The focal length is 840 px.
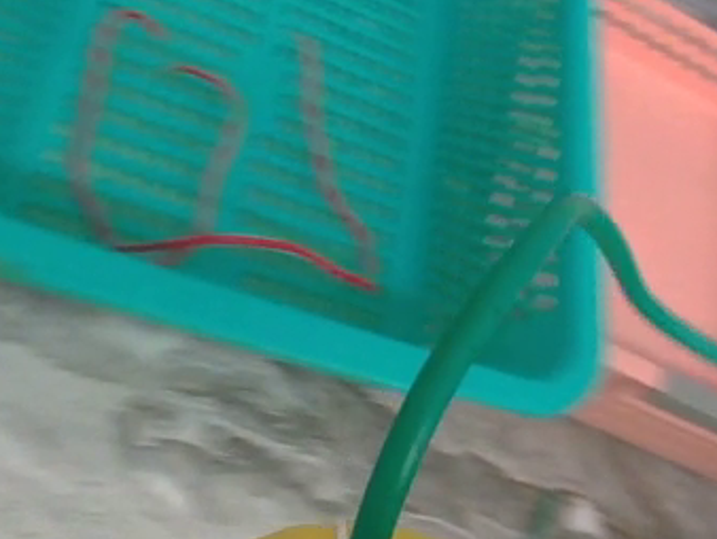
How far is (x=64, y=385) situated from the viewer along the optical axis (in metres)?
0.326

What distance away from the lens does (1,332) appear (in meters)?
0.324

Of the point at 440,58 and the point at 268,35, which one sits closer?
the point at 268,35

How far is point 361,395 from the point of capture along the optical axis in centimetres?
37.8

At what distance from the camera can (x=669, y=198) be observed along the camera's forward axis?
0.516 meters

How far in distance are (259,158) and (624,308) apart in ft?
0.711

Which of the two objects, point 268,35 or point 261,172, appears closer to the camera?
point 261,172

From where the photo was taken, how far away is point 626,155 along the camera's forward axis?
516mm

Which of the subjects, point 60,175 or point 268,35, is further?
point 268,35

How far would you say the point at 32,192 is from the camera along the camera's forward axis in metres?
0.348

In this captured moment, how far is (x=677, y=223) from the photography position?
509 mm

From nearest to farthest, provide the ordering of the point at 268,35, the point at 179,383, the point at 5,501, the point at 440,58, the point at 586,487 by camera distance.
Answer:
the point at 5,501 < the point at 179,383 < the point at 586,487 < the point at 268,35 < the point at 440,58

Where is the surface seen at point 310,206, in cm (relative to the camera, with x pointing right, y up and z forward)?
(-2.3, 3.0, 40.3)

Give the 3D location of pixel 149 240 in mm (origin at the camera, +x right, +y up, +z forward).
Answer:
(-91, 13, 361)

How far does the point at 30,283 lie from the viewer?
0.336m

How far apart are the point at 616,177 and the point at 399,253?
6.63 inches

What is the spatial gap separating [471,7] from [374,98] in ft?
0.272

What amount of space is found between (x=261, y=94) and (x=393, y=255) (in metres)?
0.105

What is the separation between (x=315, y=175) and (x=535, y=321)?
0.463 feet

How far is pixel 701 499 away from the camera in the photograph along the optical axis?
435mm

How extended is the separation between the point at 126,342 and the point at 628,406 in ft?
0.737

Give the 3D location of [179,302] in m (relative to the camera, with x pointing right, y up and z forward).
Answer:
(-0.053, -0.010, 0.247)

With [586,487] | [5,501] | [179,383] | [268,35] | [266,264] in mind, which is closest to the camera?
[5,501]
